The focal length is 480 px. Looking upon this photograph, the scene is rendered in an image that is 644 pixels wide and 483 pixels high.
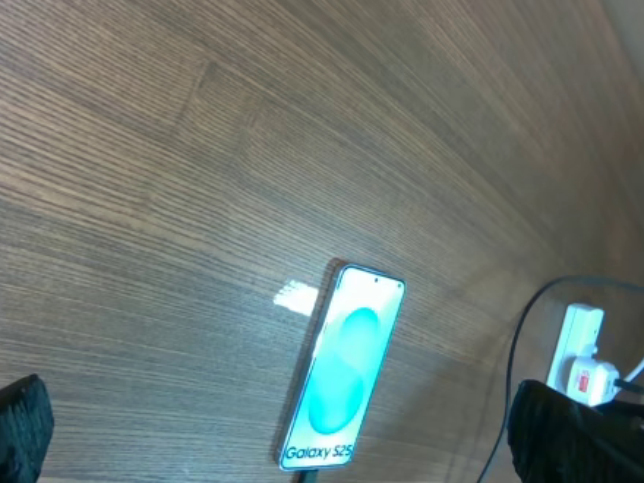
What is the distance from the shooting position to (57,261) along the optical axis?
208mm

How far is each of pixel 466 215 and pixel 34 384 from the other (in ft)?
1.214

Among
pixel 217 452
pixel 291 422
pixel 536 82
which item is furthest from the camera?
pixel 536 82

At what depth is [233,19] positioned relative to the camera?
241 mm

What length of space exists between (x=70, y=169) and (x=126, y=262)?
0.052 m

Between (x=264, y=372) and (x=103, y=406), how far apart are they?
0.324 feet

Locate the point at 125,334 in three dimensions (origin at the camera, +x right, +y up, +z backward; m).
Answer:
(-0.100, -0.047, -0.235)

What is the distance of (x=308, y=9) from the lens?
26.9cm

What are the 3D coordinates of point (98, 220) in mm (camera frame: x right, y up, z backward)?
(-105, 10, -216)

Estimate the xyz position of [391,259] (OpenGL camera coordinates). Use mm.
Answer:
(51, -14, -358)

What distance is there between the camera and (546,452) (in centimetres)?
8.7

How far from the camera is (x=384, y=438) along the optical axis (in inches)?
15.56

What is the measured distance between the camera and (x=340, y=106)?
0.978 ft

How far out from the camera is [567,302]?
57.6cm

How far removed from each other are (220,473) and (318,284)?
0.133 m

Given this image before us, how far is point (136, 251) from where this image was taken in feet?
0.757

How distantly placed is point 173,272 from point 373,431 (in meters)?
0.227

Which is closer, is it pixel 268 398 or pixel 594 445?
pixel 594 445

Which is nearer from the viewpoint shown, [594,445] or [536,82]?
[594,445]

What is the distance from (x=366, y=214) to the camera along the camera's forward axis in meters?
0.331

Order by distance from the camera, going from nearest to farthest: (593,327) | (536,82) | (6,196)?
1. (6,196)
2. (536,82)
3. (593,327)

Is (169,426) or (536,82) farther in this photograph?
(536,82)

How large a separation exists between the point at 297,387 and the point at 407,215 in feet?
0.482
